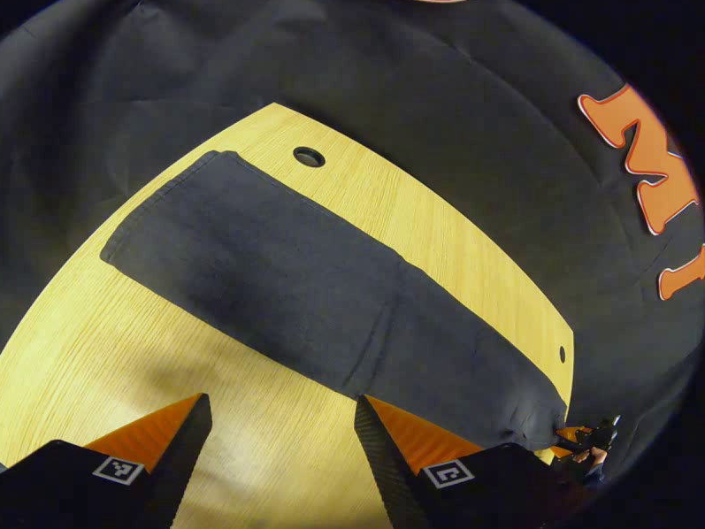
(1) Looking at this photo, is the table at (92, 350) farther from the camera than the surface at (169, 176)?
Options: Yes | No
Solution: No
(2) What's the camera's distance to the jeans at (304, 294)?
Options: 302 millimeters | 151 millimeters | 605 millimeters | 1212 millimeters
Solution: 302 millimeters
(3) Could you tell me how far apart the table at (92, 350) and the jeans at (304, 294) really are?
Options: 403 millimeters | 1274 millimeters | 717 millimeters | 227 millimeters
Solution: 227 millimeters
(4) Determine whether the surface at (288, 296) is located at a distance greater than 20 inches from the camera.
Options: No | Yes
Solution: No
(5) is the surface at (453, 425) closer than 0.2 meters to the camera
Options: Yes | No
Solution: No
